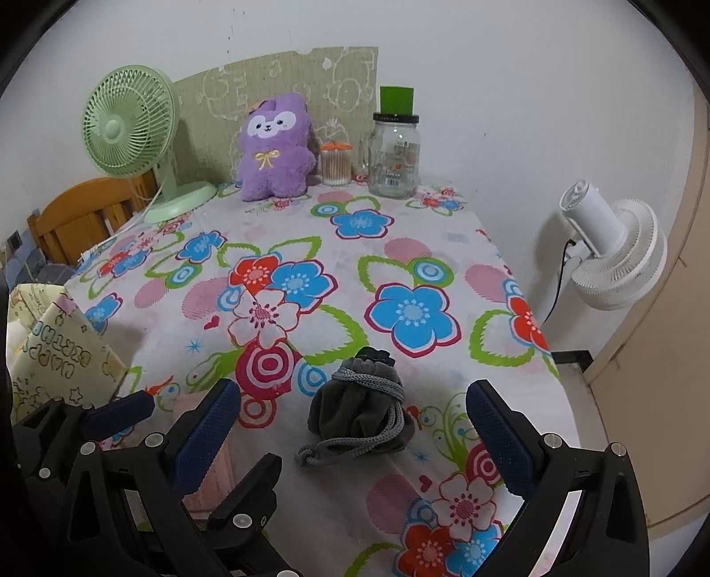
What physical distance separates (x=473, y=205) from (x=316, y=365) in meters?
0.546

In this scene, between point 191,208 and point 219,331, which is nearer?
point 219,331

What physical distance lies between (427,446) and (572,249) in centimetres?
55.1

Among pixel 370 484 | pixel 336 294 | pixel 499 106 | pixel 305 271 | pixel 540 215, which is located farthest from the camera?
pixel 540 215

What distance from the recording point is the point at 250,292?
25.1 centimetres

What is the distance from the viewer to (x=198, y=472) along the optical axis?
72mm

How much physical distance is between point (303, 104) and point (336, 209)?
248mm

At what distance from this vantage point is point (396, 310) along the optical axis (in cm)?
23.3

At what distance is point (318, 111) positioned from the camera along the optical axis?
442mm

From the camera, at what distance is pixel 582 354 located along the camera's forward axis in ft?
3.046

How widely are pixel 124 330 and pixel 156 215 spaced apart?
31.3cm

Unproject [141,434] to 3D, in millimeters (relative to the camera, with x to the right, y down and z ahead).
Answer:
(-156, 96, 140)

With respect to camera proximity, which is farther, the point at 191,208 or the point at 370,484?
the point at 191,208

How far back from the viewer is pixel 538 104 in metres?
0.363

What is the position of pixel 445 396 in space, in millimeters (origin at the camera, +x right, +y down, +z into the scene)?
(63, 63, 172)

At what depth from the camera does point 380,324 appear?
221mm

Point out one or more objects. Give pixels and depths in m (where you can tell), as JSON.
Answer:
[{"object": "purple plush toy", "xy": [275, 151], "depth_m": 0.391}, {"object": "green desk fan", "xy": [133, 129]}, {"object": "flowered tablecloth", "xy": [400, 231], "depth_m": 0.335}, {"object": "grey drawstring pouch", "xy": [360, 413], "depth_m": 0.135}, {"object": "glass jar", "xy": [395, 156]}]

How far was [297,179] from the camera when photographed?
418 mm
